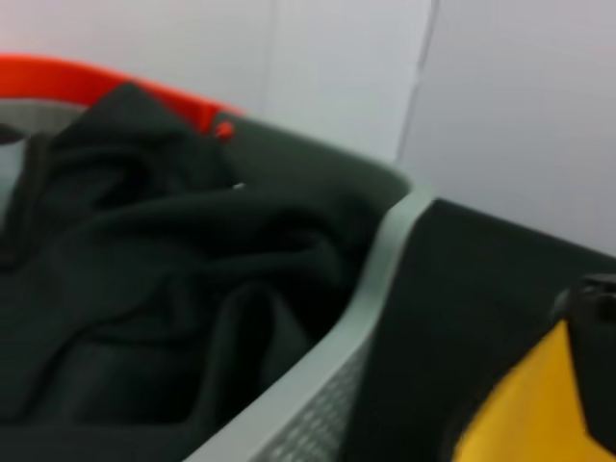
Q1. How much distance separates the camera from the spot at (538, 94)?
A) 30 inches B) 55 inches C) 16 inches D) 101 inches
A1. A

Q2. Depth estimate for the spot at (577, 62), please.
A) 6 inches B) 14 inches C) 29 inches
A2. C

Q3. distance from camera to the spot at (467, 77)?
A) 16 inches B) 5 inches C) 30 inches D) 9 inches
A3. C

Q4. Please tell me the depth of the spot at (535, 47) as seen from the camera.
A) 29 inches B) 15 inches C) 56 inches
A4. A

